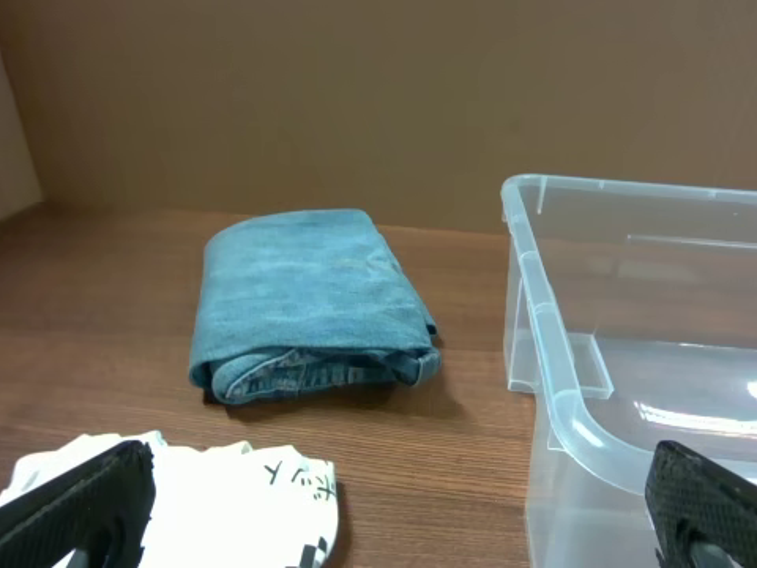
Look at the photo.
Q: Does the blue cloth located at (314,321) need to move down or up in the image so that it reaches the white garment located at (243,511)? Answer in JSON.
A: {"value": "down"}
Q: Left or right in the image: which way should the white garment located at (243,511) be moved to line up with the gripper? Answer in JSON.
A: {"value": "right"}
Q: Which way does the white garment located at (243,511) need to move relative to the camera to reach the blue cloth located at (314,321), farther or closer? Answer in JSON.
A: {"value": "farther"}
